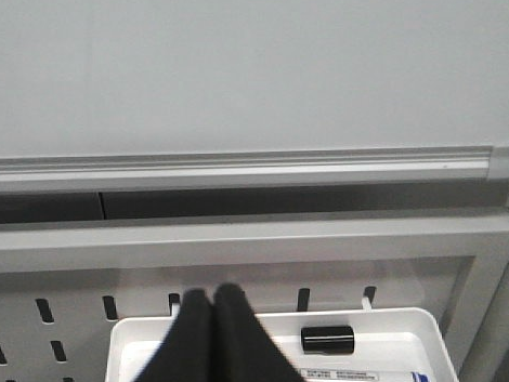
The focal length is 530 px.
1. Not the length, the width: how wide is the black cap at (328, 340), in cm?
1.7 cm
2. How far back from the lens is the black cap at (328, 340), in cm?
33.0 cm
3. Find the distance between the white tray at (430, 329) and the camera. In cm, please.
32.3 cm
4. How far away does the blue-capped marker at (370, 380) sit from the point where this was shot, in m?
0.305 m
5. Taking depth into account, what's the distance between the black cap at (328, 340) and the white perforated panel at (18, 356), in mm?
203 mm
